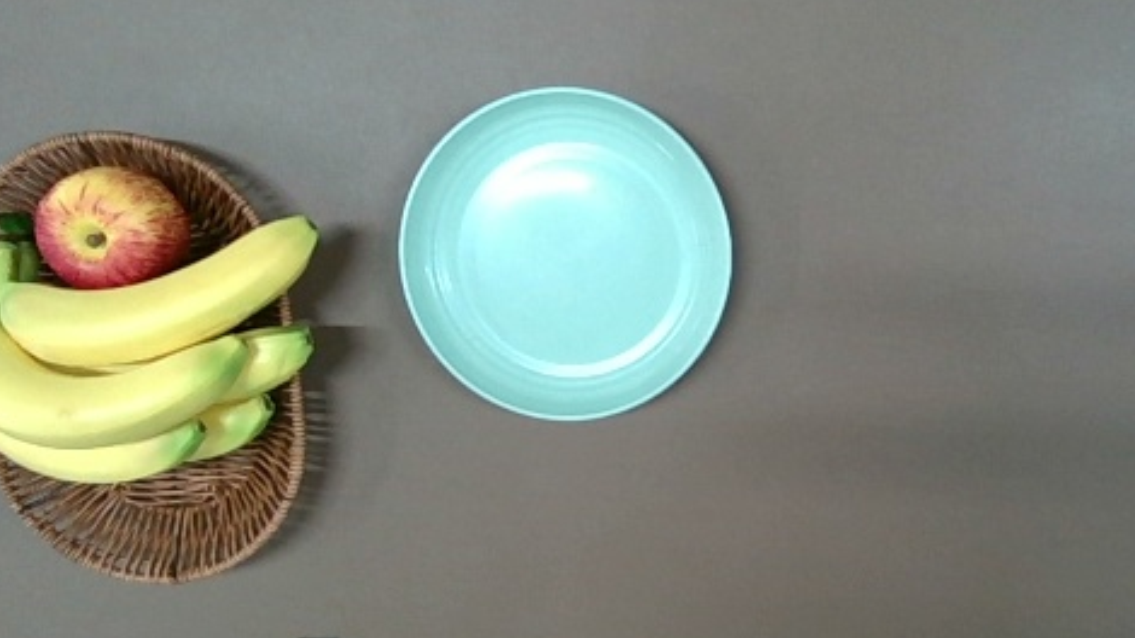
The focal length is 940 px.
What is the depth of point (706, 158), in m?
0.570
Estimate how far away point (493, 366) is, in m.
0.582
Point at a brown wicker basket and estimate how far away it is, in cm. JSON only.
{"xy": [187, 523], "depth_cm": 60.3}
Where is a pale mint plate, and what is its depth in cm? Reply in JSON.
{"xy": [563, 225], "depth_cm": 57.3}
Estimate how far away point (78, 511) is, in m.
0.594
